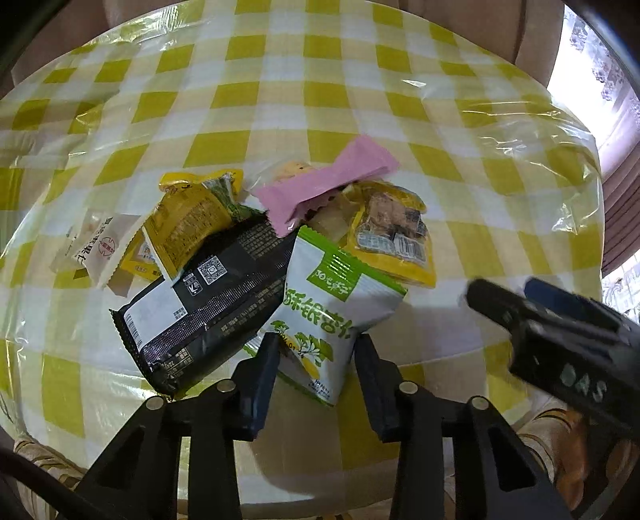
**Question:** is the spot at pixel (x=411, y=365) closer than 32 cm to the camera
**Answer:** yes

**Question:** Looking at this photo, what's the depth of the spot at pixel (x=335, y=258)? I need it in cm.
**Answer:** 9.9 cm

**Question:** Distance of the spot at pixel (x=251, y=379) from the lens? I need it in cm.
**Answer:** 8.3 cm

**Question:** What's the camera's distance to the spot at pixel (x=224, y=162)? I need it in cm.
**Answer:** 18.9 cm

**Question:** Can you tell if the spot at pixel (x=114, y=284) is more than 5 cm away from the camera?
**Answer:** yes

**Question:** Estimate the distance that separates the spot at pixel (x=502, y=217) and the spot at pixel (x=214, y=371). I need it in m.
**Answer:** 0.304 m

